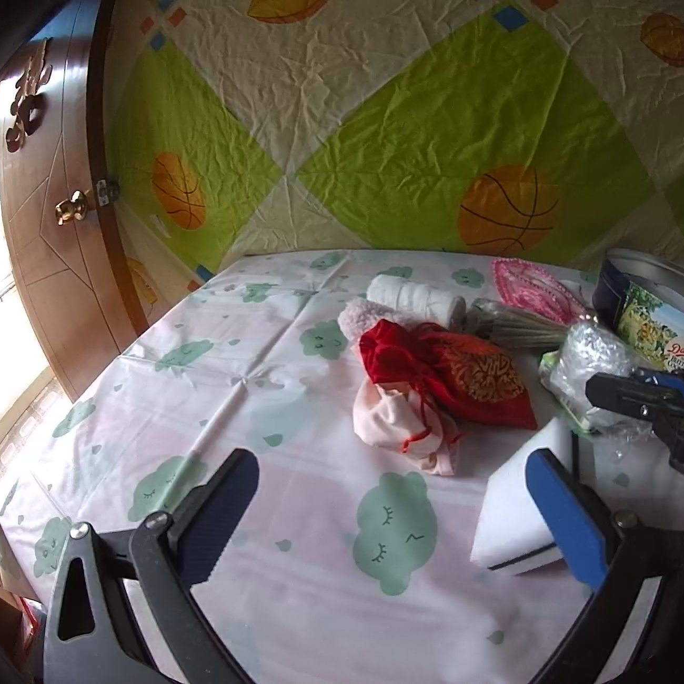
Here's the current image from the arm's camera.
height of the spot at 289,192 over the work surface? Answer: 111 millimeters
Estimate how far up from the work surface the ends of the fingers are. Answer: 56 millimeters
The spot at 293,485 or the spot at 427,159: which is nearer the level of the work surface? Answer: The spot at 293,485
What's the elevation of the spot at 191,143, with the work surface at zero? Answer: 234 millimeters
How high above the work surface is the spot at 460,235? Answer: 40 millimeters
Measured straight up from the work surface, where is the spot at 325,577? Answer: 0 millimeters
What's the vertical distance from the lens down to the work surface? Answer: 163 millimeters
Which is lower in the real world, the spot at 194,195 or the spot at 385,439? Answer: The spot at 385,439
